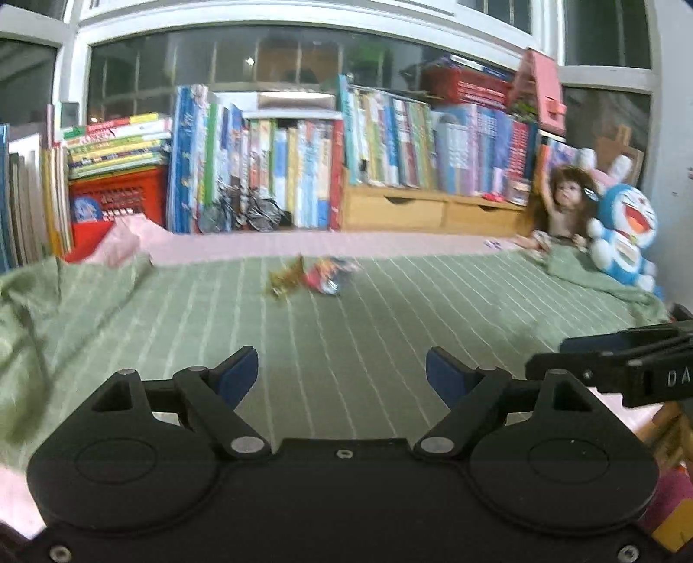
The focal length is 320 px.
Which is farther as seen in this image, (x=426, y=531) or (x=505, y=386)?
(x=505, y=386)

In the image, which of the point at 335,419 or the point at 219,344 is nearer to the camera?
the point at 335,419

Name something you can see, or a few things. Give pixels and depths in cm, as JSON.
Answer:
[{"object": "doll", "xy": [563, 204], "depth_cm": 62.0}]

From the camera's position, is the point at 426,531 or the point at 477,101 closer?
the point at 426,531

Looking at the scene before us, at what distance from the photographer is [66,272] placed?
31.9 cm

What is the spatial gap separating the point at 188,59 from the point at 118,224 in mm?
535

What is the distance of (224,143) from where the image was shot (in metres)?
0.563

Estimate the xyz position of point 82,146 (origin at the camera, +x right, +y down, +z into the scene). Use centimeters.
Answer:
(-51.4, -25.0, 44.3)

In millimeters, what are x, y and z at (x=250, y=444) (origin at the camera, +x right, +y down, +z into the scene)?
(-19, 35, 58)

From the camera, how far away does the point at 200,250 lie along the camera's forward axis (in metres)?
0.512

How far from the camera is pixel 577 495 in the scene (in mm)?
36

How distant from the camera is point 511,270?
0.538 metres

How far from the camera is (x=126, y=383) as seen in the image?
75 millimetres

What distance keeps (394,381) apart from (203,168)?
0.518 m

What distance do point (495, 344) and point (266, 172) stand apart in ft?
1.715

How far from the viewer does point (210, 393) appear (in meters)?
0.079

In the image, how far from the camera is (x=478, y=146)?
2.267 feet

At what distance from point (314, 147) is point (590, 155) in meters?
0.730
